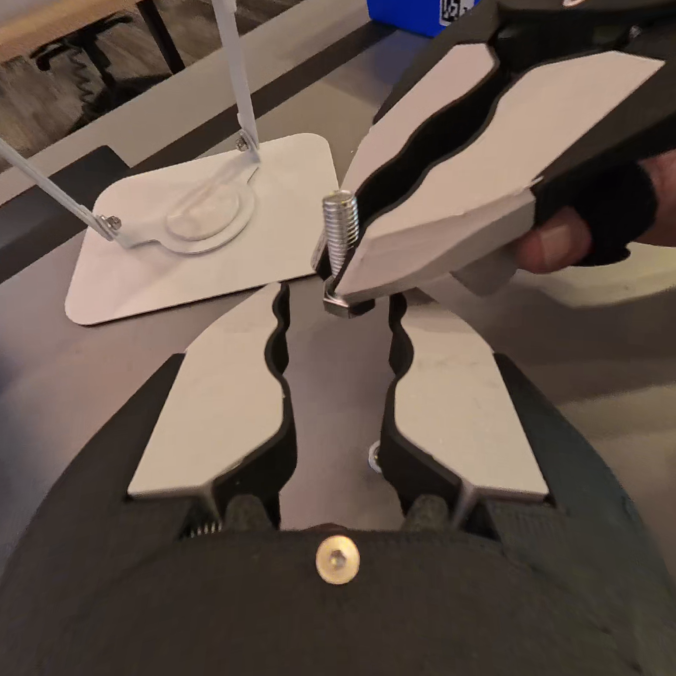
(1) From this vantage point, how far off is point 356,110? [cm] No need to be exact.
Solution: 33
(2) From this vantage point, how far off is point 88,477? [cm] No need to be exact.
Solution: 7
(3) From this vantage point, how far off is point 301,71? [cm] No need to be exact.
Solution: 38
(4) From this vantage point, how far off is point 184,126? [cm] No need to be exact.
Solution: 37
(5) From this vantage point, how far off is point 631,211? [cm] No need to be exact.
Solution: 9
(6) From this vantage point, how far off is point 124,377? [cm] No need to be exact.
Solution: 24
